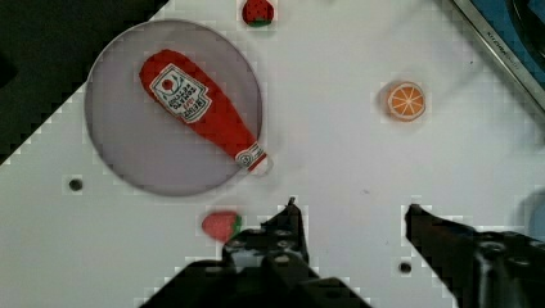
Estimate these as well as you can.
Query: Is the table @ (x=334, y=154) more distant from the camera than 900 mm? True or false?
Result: false
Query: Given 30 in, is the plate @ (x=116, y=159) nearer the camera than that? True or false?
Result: true
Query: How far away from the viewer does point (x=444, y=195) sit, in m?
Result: I'd say 0.562 m.
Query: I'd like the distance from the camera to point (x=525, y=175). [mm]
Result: I'd say 563 mm.
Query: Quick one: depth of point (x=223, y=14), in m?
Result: Maybe 0.555 m.
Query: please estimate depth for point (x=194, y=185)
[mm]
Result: 557 mm.
